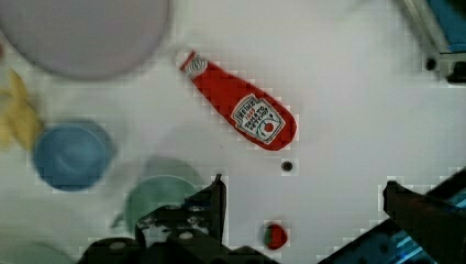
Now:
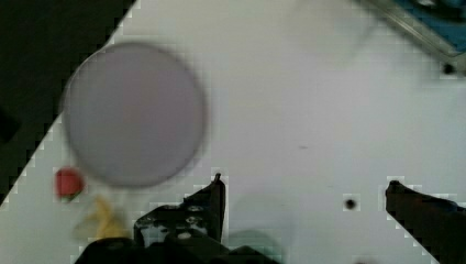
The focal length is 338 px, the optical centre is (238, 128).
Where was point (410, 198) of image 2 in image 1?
on the gripper
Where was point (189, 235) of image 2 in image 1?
on the gripper
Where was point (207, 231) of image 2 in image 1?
on the gripper
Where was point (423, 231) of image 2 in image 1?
on the gripper
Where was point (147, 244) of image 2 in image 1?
on the gripper
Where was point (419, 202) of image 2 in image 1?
on the gripper
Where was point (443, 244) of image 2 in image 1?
on the gripper
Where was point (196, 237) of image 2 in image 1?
on the gripper
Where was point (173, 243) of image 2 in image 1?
on the gripper
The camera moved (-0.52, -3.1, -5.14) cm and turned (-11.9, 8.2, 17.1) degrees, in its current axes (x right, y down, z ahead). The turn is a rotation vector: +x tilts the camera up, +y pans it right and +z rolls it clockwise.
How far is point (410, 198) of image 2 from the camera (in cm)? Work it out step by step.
Match in image 1: it moves with the camera, so can't triangulate
Depth by eye: about 14.8 cm
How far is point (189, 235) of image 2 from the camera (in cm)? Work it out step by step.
Match in image 1: it moves with the camera, so can't triangulate
Depth by eye: about 10.0 cm
